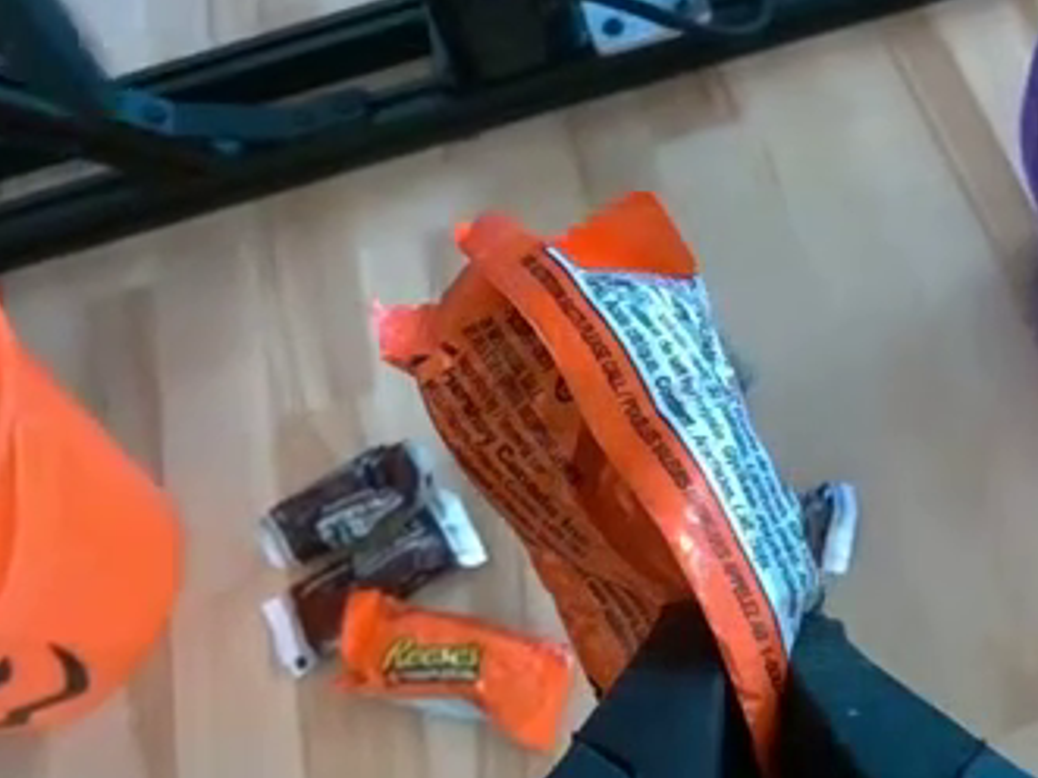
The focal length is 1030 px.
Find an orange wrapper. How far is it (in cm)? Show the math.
Pixel: (418, 650)
Endpoints: (344, 635), (566, 703)
Size in the image = √((566 − 344)² + (703 − 635)²) = 232 px
Physical size ≈ 7.7 cm
Distance = focal length × physical size / size in the image = 1030 × 7.7 / 232 = 34.2 cm
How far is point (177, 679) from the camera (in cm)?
35.9
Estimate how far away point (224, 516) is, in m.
0.383
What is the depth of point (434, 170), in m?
0.437
